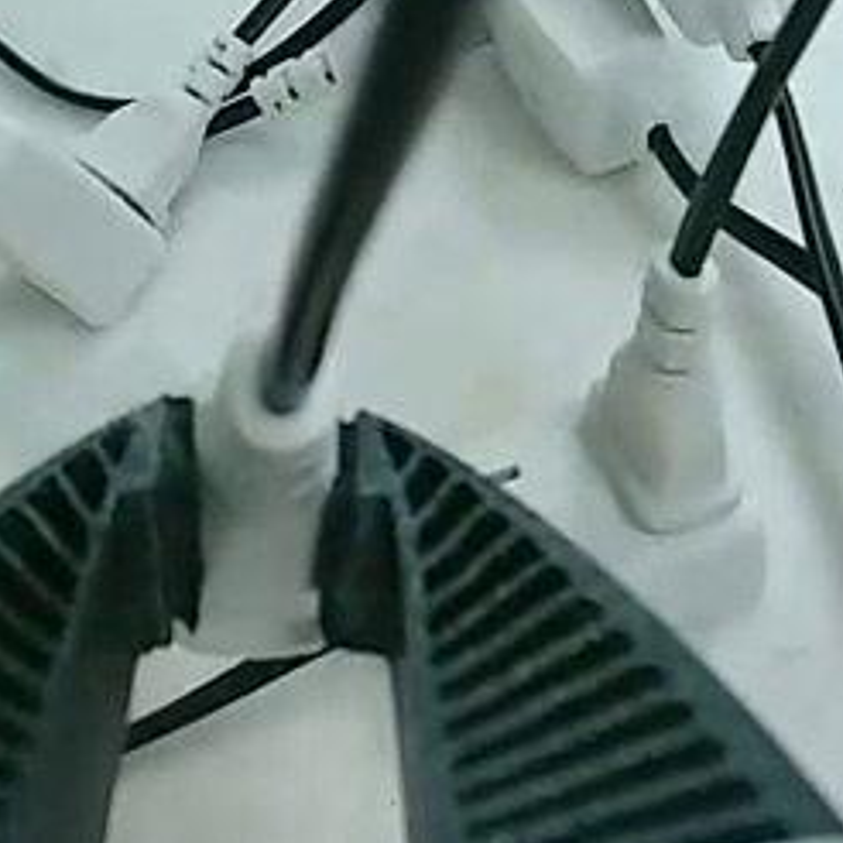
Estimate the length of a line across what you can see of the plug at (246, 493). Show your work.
Real size ≈ 1.1 cm
Edges: (201, 492), (328, 495)
Apparent size = √((328 - 201)² + (495 - 492)²) = 127 px
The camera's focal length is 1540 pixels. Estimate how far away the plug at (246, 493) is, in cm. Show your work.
Distance from the camera = focal length × real size / apparent size = 1540 × 1.1 / 127 = 13.3 cm
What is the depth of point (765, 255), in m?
0.247
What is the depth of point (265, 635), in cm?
13.8
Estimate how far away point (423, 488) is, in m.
0.121
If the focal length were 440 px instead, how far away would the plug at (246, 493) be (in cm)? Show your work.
Distance from the camera = focal length × real size / apparent size = 440 × 1.1 / 127 = 3.8 cm
